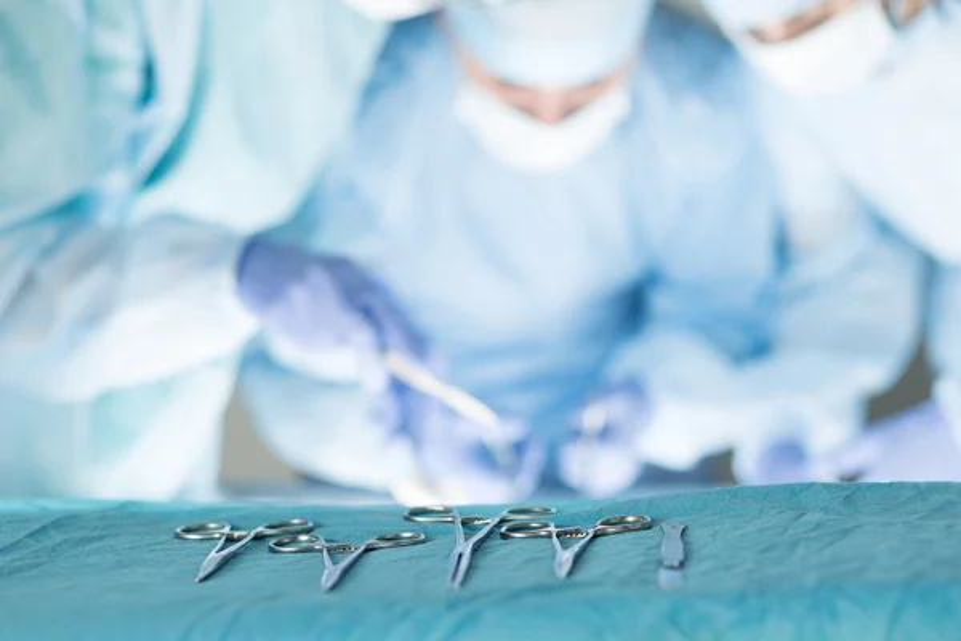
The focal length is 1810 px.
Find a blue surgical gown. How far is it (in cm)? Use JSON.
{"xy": [595, 270], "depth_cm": 164.5}
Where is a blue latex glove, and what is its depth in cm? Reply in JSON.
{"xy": [322, 303], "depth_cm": 158.3}
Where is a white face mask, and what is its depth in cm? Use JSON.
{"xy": [535, 133], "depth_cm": 160.1}
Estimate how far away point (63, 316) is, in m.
1.544
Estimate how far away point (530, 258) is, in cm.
163.0
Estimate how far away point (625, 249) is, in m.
1.648
